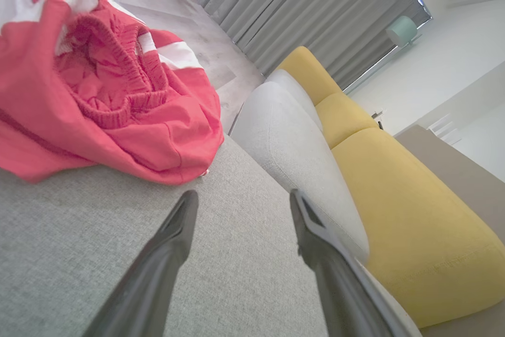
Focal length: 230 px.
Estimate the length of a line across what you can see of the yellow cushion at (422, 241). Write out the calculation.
Physical size ≈ 112.8 cm
Edge pixels: (338, 145), (482, 309)
Apparent size = √((482 - 338)² + (309 - 145)²) = 218 px
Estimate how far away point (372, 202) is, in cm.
102.5
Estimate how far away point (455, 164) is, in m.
1.204
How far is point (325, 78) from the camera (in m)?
2.610
